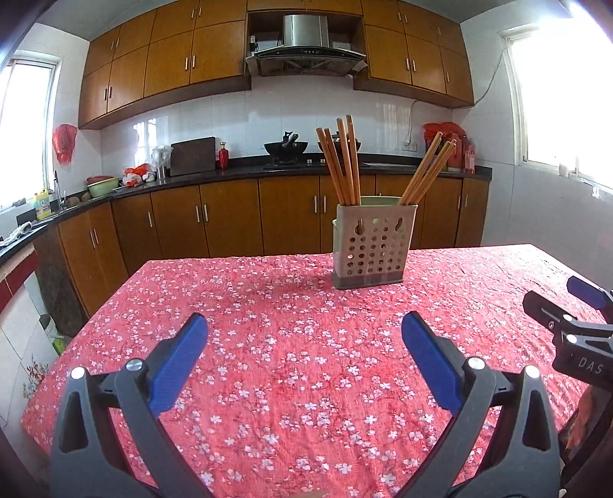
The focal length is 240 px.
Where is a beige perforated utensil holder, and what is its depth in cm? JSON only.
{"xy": [373, 234], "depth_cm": 35.8}
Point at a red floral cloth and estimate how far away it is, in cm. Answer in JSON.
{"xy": [305, 391], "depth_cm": 21.0}
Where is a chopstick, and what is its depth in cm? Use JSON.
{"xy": [412, 187], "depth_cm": 32.1}
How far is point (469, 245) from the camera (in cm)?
177.0
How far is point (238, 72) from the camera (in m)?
1.254
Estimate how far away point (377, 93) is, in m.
1.735
